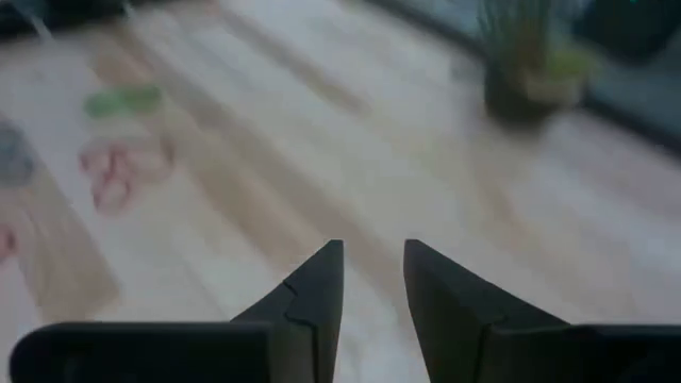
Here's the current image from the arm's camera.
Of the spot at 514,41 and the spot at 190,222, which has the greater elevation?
The spot at 514,41.

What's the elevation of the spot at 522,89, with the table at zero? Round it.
5 centimeters.

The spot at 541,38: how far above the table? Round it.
9 centimeters.

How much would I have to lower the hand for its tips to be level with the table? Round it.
15 centimeters.

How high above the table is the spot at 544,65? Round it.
7 centimeters.

